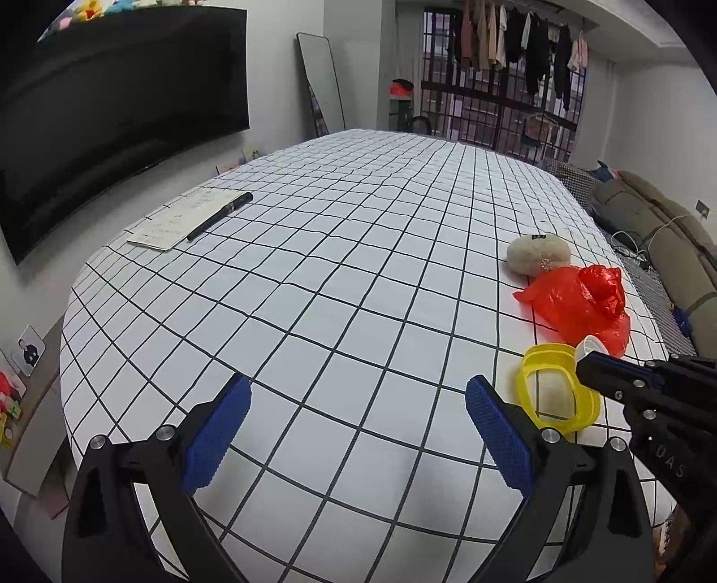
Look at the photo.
Q1. Can you see the yellow lid?
A1. Yes.

Q2. the depth at the black pen, in m? No need to be exact. Leave out the unit. Answer skip if you can't see it.
A2. 0.35

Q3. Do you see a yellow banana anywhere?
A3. No.

